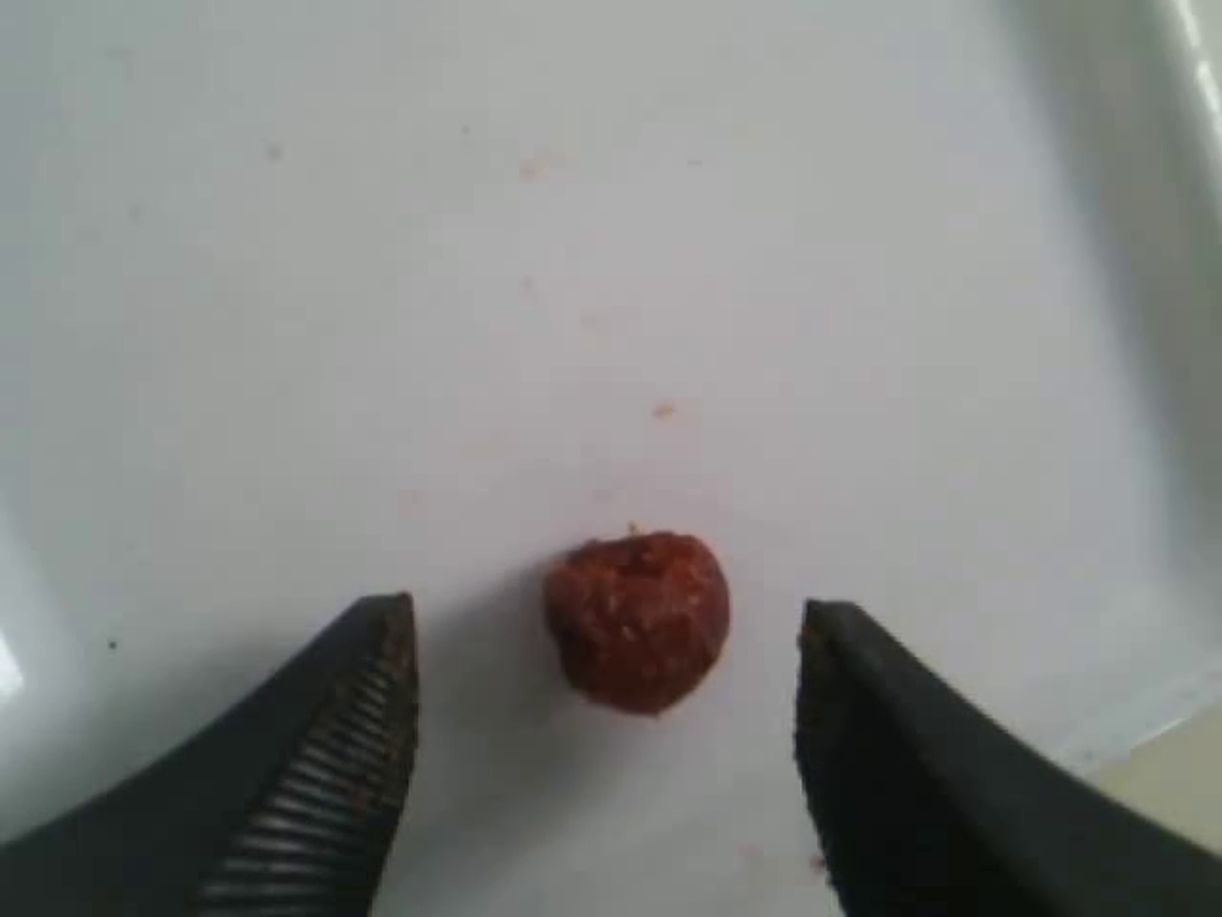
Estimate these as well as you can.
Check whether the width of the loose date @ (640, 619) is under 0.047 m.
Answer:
yes
